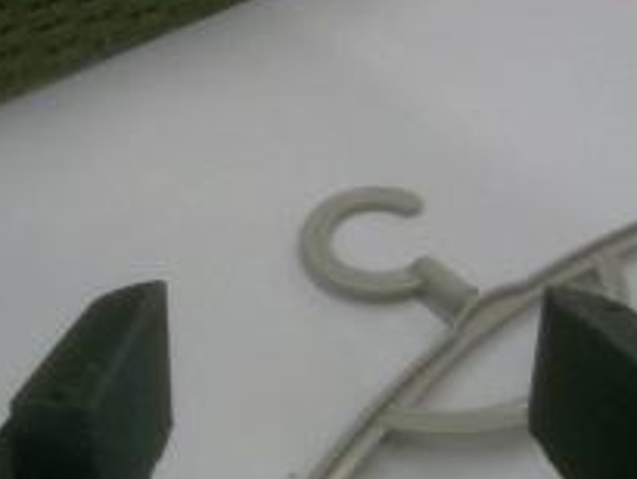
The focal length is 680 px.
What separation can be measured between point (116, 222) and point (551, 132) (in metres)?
0.212

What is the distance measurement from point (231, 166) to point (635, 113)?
0.201 m

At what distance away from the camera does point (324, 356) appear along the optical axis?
252mm

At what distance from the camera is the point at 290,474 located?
22.0 centimetres

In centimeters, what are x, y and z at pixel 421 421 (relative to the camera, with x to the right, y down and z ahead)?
(3.4, 6.1, 22.5)

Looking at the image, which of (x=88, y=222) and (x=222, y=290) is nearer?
(x=222, y=290)

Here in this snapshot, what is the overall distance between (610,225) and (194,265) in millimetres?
178

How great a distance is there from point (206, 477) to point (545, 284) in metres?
0.147

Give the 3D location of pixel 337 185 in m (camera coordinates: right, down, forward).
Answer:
(0.008, -0.025, 0.316)

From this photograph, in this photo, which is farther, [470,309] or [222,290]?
[222,290]

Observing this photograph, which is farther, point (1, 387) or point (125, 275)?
point (125, 275)

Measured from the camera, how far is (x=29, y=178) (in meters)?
0.322

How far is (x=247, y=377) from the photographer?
24.6 cm

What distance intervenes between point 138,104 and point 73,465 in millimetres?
317

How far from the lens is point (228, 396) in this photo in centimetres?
24.1

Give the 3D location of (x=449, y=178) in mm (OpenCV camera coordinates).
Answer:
(60, -27, 316)

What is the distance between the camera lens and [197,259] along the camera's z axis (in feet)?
0.938

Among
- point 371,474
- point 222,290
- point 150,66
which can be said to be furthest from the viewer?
point 150,66

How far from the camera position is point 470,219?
0.299m

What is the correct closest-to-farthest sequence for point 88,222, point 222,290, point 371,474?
point 371,474 < point 222,290 < point 88,222

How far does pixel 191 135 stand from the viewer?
0.343m

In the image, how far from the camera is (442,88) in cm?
36.4

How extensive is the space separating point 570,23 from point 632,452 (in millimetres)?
374
